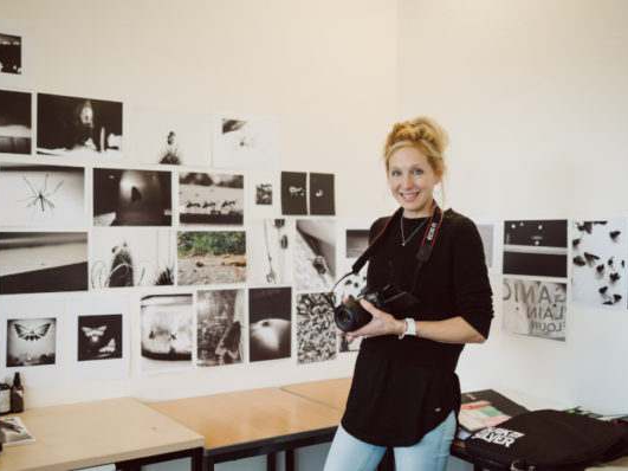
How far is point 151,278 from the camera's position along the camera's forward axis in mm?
2390

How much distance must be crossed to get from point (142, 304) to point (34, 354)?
16.1 inches

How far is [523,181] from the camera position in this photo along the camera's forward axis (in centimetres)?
237

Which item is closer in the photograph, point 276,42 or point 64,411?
point 64,411

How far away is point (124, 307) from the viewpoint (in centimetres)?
233

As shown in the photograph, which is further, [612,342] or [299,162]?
[299,162]

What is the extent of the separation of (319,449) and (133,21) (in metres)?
2.02

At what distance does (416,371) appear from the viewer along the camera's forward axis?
162 cm

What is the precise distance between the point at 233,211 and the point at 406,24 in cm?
129

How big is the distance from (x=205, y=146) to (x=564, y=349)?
1.60m

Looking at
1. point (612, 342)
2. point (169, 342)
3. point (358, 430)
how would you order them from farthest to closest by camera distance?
point (169, 342) → point (612, 342) → point (358, 430)

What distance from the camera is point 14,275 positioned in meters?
2.14

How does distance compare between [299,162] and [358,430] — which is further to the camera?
[299,162]

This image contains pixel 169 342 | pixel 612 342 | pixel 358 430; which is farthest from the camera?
pixel 169 342

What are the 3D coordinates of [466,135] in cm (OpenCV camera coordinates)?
(66, -43, 263)

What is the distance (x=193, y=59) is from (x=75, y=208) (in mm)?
773

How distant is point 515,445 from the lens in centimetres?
165

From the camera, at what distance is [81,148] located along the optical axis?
7.41 ft

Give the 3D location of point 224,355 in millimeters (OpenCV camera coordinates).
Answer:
(-376, 503, 2552)

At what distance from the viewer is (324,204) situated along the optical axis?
2.82 meters

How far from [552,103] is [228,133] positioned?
129cm

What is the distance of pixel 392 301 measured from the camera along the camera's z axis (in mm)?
1629

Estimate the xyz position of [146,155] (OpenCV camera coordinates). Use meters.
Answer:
(-0.65, -0.31, 2.38)
